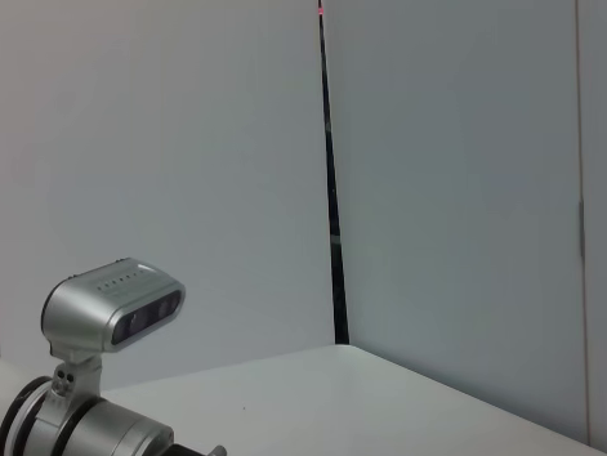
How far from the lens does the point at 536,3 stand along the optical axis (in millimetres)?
644

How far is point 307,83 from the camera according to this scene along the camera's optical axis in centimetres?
93.6

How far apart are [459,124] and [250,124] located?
26.6 centimetres

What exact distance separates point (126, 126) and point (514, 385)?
480 millimetres

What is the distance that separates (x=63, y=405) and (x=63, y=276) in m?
0.465

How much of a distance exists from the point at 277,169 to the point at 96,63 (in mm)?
240

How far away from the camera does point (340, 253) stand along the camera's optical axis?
1.007 meters

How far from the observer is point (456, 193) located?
769 mm

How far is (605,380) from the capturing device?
0.633 m

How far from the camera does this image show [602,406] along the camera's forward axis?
2.097ft

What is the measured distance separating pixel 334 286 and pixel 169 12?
39.0 cm

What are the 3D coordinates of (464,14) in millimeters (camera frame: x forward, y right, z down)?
(722, 147, -195)

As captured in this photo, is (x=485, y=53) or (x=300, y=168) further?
(x=300, y=168)

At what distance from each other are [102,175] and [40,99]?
0.100 m

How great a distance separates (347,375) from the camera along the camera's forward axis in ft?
2.856

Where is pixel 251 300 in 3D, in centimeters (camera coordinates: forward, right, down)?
(94.1, -6.2, 8.8)

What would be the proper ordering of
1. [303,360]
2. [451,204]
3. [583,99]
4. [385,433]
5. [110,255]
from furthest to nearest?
[303,360] > [110,255] > [451,204] > [385,433] > [583,99]

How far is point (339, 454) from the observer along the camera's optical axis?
65.5cm

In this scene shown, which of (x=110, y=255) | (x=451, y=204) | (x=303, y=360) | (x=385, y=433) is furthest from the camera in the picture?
(x=303, y=360)

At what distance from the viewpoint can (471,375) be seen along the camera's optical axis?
2.592 feet

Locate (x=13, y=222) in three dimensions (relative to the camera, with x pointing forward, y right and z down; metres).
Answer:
(0.810, -0.301, -0.006)

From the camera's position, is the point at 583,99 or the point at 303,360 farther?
the point at 303,360

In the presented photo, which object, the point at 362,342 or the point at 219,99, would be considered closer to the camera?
the point at 219,99
